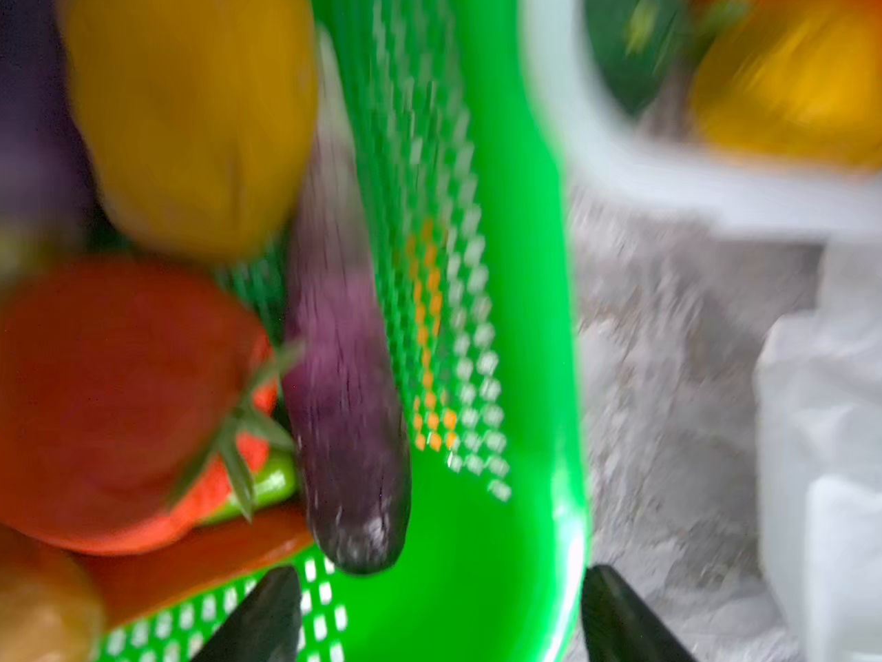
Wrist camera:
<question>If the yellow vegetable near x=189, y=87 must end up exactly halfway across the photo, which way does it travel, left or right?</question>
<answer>Right.</answer>
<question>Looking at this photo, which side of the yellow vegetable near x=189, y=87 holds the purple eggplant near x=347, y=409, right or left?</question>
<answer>Right.</answer>
